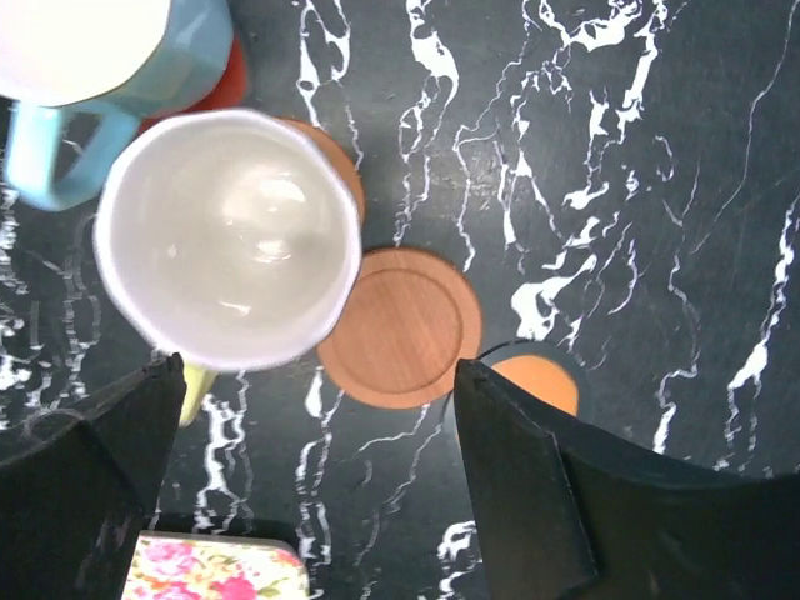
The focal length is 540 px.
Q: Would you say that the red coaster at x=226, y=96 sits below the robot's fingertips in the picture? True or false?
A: False.
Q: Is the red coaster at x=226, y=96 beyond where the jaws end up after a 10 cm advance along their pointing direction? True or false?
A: True
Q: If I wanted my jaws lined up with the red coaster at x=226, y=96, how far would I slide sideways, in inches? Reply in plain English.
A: To line the gripper up with the red coaster at x=226, y=96, it needs to move 1.9 in to the left.
